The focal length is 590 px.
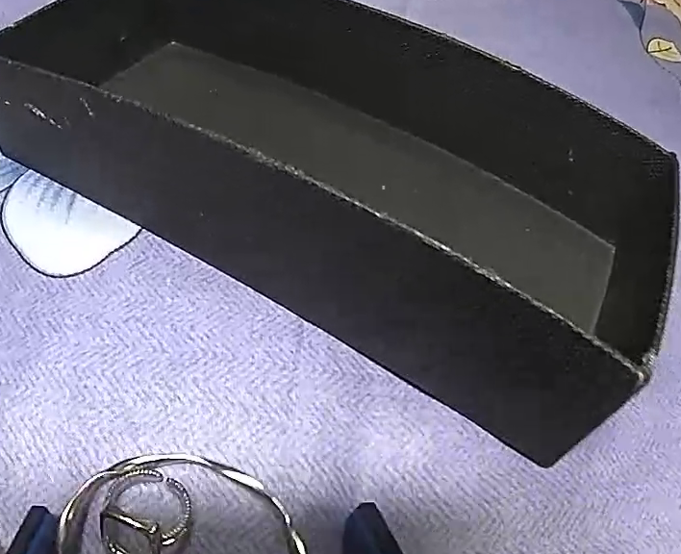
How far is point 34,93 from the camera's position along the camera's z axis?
0.469 ft

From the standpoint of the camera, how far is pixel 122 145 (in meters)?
0.141

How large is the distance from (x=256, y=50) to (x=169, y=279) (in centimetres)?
10.8

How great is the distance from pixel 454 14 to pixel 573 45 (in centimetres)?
7.2

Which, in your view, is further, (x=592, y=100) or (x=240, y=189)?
(x=592, y=100)

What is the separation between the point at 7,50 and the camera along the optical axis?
15.6cm

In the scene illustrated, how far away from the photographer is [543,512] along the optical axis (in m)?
0.126

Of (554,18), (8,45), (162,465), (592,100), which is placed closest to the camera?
(162,465)

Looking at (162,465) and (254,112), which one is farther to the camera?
(254,112)

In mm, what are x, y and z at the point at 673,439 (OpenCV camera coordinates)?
(97, 40, 145)

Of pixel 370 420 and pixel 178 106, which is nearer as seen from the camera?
pixel 370 420

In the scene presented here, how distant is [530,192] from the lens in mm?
196

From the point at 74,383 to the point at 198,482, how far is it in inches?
1.51

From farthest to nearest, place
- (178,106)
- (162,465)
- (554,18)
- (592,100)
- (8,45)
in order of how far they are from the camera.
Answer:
(554,18)
(592,100)
(178,106)
(8,45)
(162,465)

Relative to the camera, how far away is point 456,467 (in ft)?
0.426

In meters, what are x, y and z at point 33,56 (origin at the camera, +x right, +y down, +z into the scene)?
(-0.096, -0.077, 0.167)

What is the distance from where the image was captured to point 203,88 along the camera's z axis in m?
0.209

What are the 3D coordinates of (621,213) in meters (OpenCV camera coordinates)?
(0.094, -0.024, 0.180)

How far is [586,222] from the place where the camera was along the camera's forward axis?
191mm

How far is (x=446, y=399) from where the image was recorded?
0.139m

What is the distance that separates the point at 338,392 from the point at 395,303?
0.087 feet

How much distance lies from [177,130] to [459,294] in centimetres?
7.1

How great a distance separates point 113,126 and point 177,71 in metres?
0.087
